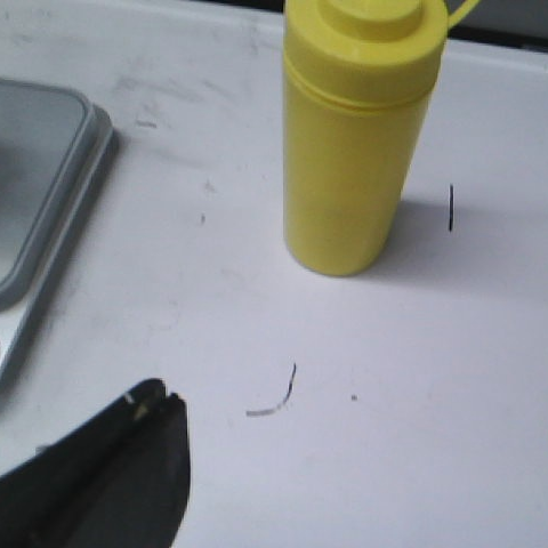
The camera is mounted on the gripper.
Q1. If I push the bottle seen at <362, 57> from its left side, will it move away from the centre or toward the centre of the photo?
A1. away from the centre

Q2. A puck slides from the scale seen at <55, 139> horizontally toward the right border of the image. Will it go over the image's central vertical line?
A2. yes

